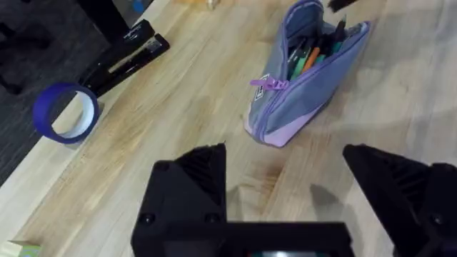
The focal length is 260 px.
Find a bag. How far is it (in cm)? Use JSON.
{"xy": [314, 79], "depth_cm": 32.8}
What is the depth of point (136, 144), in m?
0.430
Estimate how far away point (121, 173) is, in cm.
41.2
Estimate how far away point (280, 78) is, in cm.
33.8
